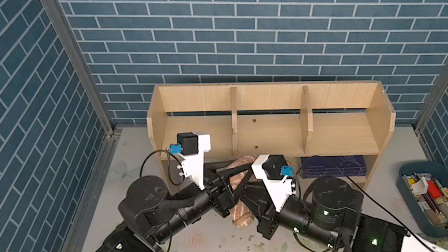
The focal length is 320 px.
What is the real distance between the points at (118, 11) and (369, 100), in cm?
75.0
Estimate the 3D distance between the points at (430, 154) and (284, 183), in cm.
94.2
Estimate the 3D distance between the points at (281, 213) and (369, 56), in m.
0.726
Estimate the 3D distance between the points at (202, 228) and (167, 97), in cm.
39.4
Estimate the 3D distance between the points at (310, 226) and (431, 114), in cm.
93.0
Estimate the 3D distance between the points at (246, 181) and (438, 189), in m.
0.756
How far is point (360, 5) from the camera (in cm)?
91.6
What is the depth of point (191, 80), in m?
1.113
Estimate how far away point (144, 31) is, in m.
0.980
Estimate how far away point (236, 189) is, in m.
0.570
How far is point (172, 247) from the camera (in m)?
0.927
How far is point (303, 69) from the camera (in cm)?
107.9
